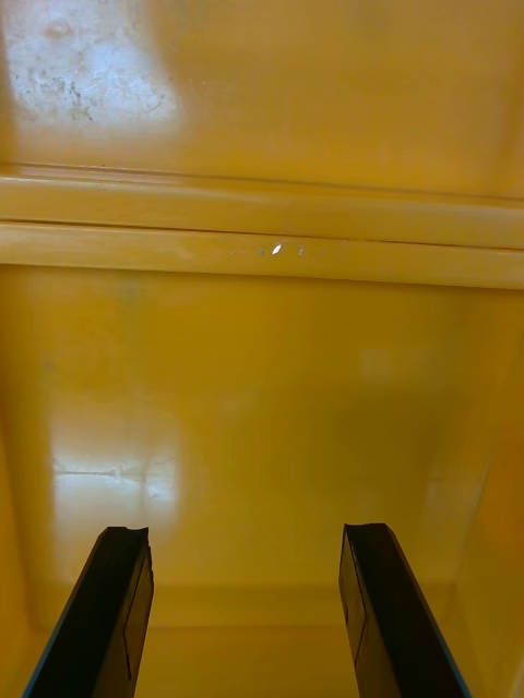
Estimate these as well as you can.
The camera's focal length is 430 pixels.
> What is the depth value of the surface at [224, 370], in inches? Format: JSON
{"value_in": 10}
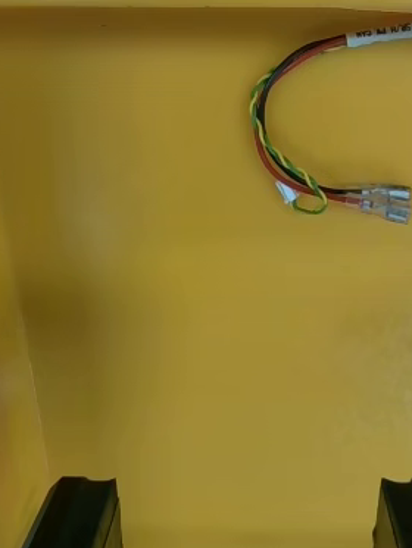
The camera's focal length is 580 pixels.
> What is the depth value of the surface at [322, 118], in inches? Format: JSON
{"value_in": 7}
